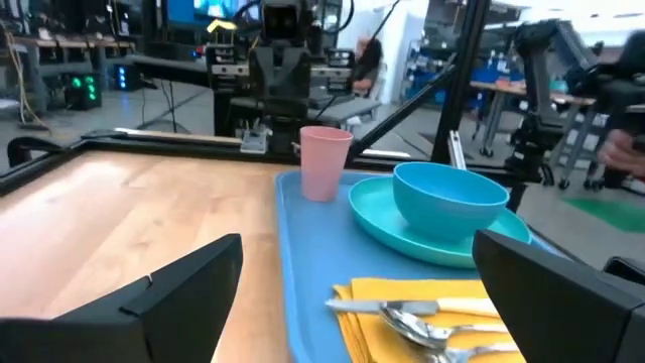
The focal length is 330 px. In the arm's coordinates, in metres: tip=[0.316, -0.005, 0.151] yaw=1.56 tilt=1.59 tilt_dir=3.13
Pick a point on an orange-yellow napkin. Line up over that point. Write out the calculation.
Orange-yellow napkin: at (375, 343)
Going straight down, the gripper lands: below the picture
Error right in the picture ≈ 0.048 m
Error up in the picture ≈ 0.108 m
Picture right, in the arm's axes = (cos(yaw), sin(yaw)) = (cos(1.56), sin(1.56)) = (0.011, 1.000)
Picture up, in the arm's axes = (-sin(yaw), cos(yaw)) = (-1.000, 0.011)
Move = error right × picture right + error up × picture up = 0.048 × (0.011, 1.000) + 0.108 × (-1.000, 0.011) = (-0.107, 0.049) m
Goal = tip + move = (0.316, -0.005) + (-0.107, 0.049) = (0.209, 0.044) m
Length of the move = √((-0.107)² + 0.049²) = 0.118 m
Lined up to begin with (within 0.02 m)? 0.118 ≥ 0.02, so no
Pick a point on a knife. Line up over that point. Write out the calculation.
Knife: at (476, 307)
Going straight down, the gripper lands: below the picture
Error right in the picture ≈ 0.159 m
Error up in the picture ≈ 0.168 m
Picture right, in the arm's axes = (cos(yaw), sin(yaw)) = (cos(1.56), sin(1.56)) = (0.011, 1.000)
Picture up, in the arm's axes = (-sin(yaw), cos(yaw)) = (-1.000, 0.011)
Move = error right × picture right + error up × picture up = 0.159 × (0.011, 1.000) + 0.168 × (-1.000, 0.011) = (-0.166, 0.161) m
Goal = tip + move = (0.316, -0.005) + (-0.166, 0.161) = (0.150, 0.156) m
Length of the move = √((-0.166)² + 0.161²) = 0.231 m
Lined up to begin with (within 0.02 m)? 0.231 ≥ 0.02, so no
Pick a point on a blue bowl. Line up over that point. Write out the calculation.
Blue bowl: at (450, 201)
Going straight down, the gripper lands: below the picture
Error right in the picture ≈ 0.152 m
Error up in the picture ≈ 0.268 m
Picture right, in the arm's axes = (cos(yaw), sin(yaw)) = (cos(1.56), sin(1.56)) = (0.011, 1.000)
Picture up, in the arm's axes = (-sin(yaw), cos(yaw)) = (-1.000, 0.011)
Move = error right × picture right + error up × picture up = 0.152 × (0.011, 1.000) + 0.268 × (-1.000, 0.011) = (-0.266, 0.155) m
Goal = tip + move = (0.316, -0.005) + (-0.266, 0.155) = (0.050, 0.150) m
Length of the move = √((-0.266)² + 0.155²) = 0.308 m
Lined up to begin with (within 0.02 m)? 0.308 ≥ 0.02, so no
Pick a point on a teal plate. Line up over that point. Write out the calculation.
Teal plate: at (373, 192)
Going straight down, the gripper lands: below the picture
Error right in the picture ≈ 0.087 m
Error up in the picture ≈ 0.416 m
Picture right, in the arm's axes = (cos(yaw), sin(yaw)) = (cos(1.56), sin(1.56)) = (0.011, 1.000)
Picture up, in the arm's axes = (-sin(yaw), cos(yaw)) = (-1.000, 0.011)
Move = error right × picture right + error up × picture up = 0.087 × (0.011, 1.000) + 0.416 × (-1.000, 0.011) = (-0.415, 0.092) m
Goal = tip + move = (0.316, -0.005) + (-0.415, 0.092) = (-0.099, 0.087) m
Length of the move = √((-0.415)² + 0.092²) = 0.425 m
Lined up to begin with (within 0.02 m)? 0.425 ≥ 0.02, so no
